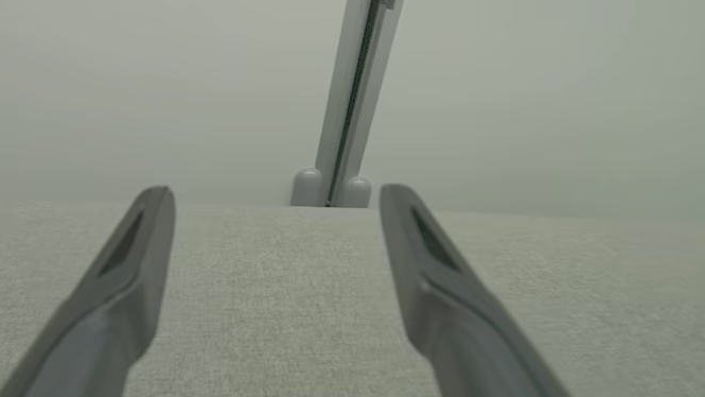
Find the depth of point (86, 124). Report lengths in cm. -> 61.3
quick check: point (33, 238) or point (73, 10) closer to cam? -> point (33, 238)
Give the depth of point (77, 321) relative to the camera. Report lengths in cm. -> 6.8
